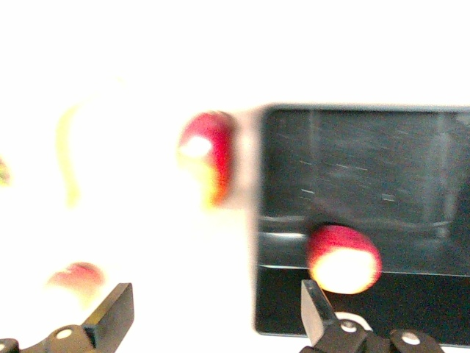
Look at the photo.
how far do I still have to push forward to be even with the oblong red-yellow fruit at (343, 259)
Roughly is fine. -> 15 cm
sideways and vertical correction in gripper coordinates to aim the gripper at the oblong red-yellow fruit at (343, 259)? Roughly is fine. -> right by 13 cm and down by 4 cm
